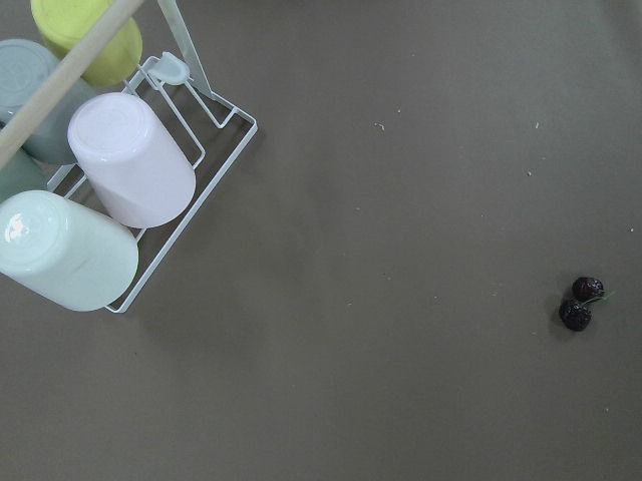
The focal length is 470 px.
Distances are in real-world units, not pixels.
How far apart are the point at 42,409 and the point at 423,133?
0.45 metres

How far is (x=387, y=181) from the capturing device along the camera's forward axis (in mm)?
473

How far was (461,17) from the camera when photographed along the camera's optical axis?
20.19 inches

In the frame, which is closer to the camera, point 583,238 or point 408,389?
point 408,389

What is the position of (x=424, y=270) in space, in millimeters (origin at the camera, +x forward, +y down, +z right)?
(457, 26, 101)

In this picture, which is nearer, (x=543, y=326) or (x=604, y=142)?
(x=543, y=326)

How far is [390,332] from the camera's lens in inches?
17.49

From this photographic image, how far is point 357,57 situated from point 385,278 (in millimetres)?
238

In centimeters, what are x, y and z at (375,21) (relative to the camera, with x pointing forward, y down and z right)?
(50.8, -24.2, 5.9)

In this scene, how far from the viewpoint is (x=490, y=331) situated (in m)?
0.45

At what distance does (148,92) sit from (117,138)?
20.2 centimetres

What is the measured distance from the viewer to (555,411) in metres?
0.44

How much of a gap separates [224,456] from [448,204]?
319 mm

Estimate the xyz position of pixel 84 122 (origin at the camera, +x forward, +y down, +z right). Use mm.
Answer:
(305, -79, -155)

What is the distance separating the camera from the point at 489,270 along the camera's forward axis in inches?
18.10

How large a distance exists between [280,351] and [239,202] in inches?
5.90

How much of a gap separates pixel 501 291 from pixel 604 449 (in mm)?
171

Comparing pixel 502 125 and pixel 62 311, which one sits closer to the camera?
pixel 62 311

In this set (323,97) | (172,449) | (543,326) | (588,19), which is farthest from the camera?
(588,19)

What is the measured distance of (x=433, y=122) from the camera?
0.49m

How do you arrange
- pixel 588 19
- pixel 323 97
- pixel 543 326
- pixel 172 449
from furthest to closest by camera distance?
pixel 588 19 → pixel 323 97 → pixel 543 326 → pixel 172 449

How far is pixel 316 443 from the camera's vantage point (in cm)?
42.2

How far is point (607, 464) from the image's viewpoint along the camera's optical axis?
1.407 feet
